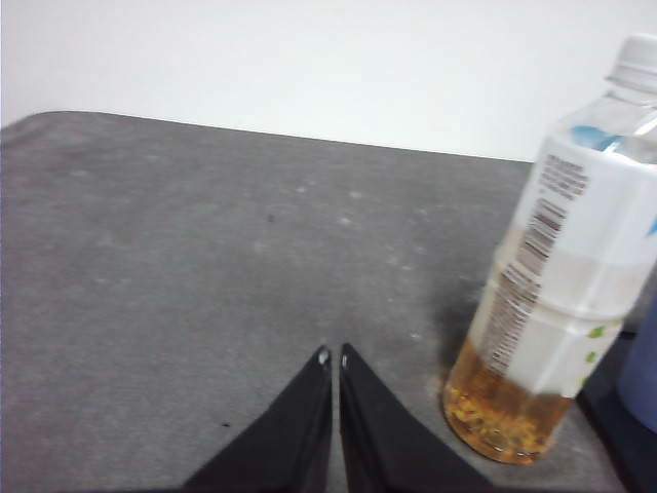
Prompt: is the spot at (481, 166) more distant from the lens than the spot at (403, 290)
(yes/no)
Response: yes

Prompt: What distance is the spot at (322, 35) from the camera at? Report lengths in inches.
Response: 25.4 in

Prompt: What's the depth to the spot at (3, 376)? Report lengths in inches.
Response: 10.4 in

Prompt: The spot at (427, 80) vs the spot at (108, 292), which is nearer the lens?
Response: the spot at (108, 292)

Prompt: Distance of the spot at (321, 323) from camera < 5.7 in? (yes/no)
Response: no

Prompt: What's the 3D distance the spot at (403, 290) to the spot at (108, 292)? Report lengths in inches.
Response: 9.0 in

